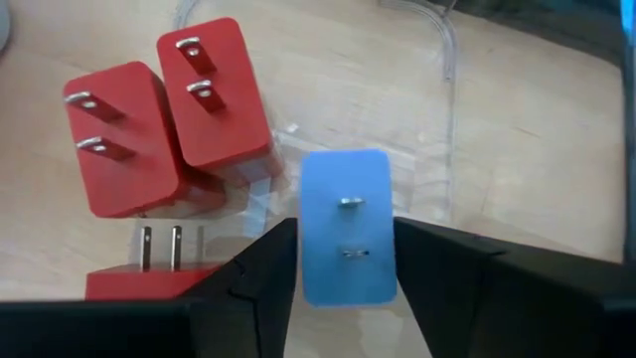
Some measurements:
gripper-frame offset to the pale blue cube = left by 3 mm; up by 11 mm; back by 16 mm
